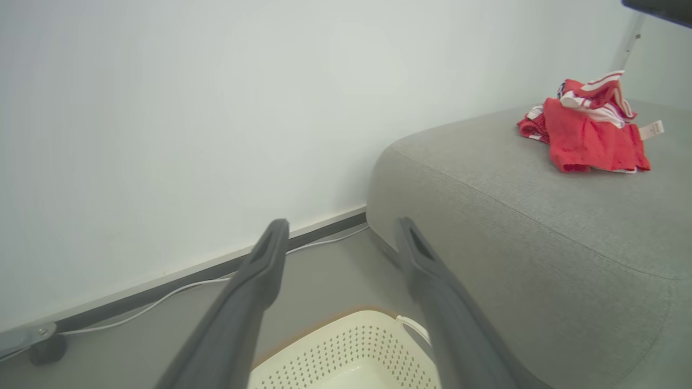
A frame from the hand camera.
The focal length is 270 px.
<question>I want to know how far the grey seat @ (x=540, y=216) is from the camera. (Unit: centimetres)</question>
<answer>35.4 centimetres.</answer>
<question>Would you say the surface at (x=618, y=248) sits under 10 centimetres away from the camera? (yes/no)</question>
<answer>No.</answer>
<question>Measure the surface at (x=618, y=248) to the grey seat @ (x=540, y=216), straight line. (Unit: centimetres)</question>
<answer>8.6 centimetres.</answer>
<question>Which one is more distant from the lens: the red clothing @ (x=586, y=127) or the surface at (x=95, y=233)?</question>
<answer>The surface at (x=95, y=233).</answer>
